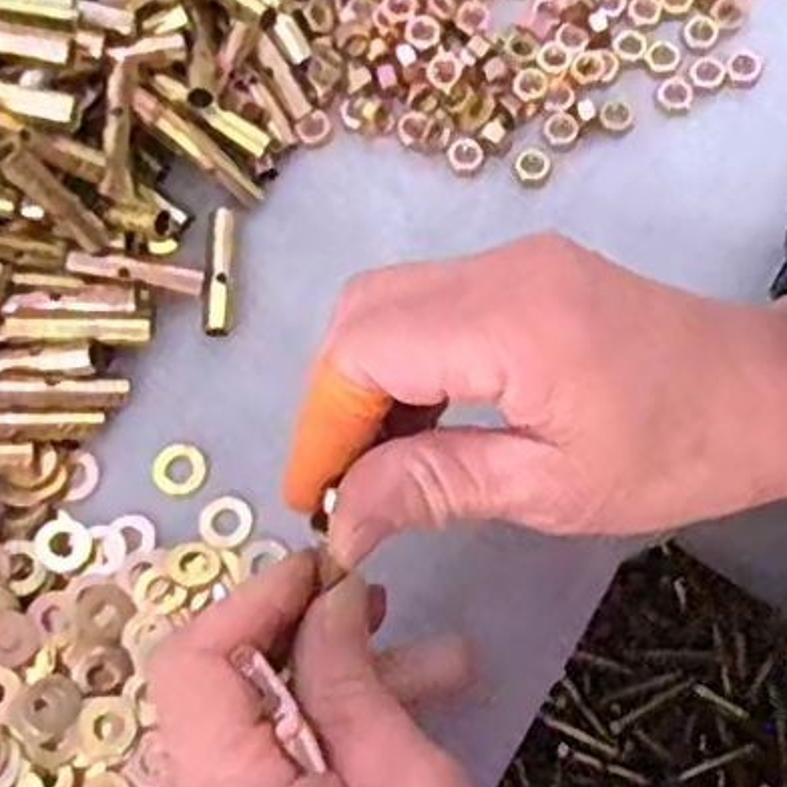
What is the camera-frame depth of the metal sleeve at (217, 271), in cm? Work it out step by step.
Opposite edges: (223, 206), (215, 336)
Actual size parallel to the image plane ≈ 4.3 cm
Apparent size = √((223 − 215)² + (336 − 206)²) = 130 px
Focal length ≈ 1150 px
Distance = focal length × actual size ÷ apparent size = 1150 × 4.3 ÷ 130 = 38.0 cm
